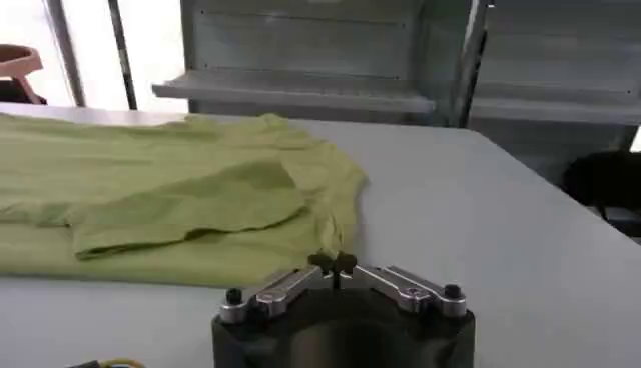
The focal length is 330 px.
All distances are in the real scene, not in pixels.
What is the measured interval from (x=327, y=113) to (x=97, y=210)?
124.4cm

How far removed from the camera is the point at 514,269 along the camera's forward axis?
22.3cm

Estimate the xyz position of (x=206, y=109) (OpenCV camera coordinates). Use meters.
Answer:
(-0.511, -0.352, 1.436)

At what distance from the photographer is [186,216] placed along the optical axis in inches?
10.25

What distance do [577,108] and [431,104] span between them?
0.500 meters

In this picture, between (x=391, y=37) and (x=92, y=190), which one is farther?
(x=391, y=37)

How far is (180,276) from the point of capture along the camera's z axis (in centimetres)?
20.6

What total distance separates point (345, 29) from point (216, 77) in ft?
1.765

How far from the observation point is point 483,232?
261 mm

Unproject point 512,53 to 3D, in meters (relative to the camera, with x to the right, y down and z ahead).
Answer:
(0.755, -0.551, 1.320)

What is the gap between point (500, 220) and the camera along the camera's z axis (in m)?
0.279

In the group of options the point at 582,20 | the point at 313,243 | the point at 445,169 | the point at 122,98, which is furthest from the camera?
the point at 122,98

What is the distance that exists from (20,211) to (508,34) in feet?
5.055

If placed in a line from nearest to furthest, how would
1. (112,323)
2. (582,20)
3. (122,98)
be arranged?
(112,323) → (582,20) → (122,98)

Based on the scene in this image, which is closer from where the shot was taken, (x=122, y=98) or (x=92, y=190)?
(x=92, y=190)

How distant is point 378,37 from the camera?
1.319m

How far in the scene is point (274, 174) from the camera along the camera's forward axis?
1.016ft

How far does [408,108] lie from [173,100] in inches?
46.23

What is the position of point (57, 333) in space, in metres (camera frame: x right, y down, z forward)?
(-0.135, 0.072, 0.166)

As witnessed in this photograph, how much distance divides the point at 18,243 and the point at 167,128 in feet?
0.782

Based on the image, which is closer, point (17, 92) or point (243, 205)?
point (243, 205)

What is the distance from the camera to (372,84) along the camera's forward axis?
1.196 m

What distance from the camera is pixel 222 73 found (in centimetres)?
123.8
